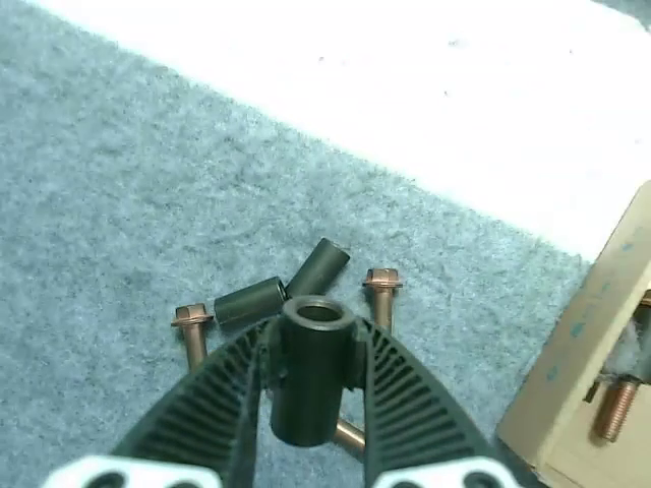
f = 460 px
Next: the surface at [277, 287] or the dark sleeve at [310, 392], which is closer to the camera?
The dark sleeve at [310, 392].

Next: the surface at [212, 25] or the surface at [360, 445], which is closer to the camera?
The surface at [360, 445].

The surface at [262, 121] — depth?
25.3 centimeters.

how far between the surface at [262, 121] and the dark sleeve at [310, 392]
17.4 centimeters.

